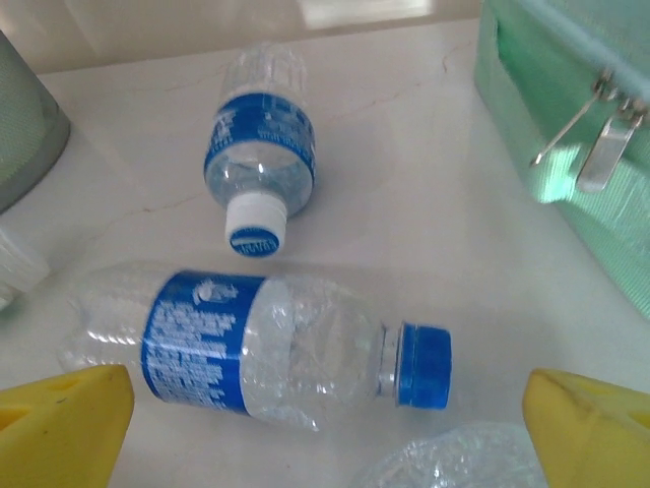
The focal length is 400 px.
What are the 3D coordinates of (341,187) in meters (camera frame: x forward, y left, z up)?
(0.256, -0.012, 0.036)

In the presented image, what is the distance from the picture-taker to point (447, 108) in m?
0.284

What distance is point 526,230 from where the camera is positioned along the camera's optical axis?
0.207 meters

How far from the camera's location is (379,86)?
1.046 feet

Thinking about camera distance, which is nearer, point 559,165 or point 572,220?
point 559,165

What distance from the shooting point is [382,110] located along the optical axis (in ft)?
0.979

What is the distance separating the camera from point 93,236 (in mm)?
277

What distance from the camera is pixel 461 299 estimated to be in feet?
0.626

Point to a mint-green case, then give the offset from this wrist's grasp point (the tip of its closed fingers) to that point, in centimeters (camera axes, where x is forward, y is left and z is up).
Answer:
(569, 122), offset (5.8, -9.3, 8.0)

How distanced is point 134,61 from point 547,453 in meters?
0.560

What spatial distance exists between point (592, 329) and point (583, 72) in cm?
10.6

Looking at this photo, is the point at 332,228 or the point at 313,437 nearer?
the point at 313,437

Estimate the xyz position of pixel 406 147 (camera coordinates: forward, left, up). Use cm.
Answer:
(26.6, -5.6, 6.4)

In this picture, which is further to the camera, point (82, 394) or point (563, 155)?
point (563, 155)

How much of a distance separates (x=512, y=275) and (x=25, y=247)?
0.274m

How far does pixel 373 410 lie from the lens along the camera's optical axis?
6.60 inches

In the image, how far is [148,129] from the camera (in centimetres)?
35.4
